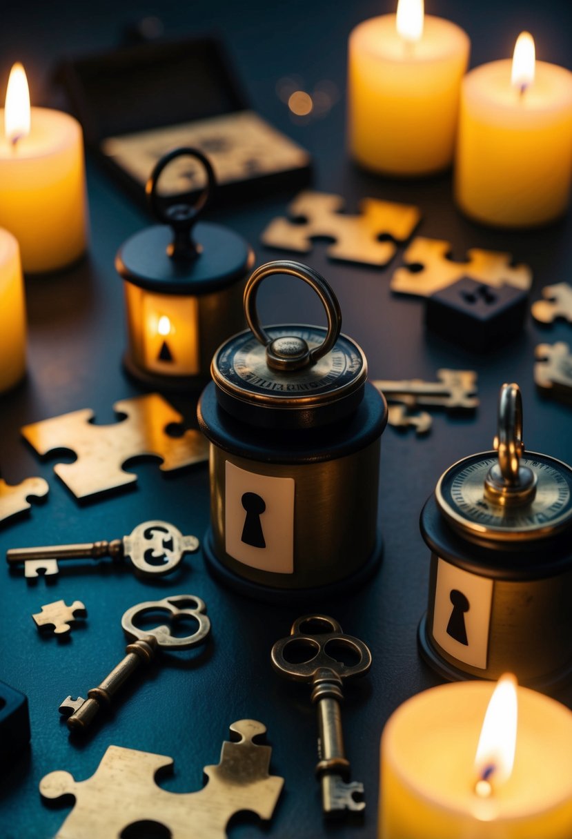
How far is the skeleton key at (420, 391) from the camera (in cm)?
97.7
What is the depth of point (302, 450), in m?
0.842
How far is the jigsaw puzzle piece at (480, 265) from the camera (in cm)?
107.4
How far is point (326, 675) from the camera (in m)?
0.815
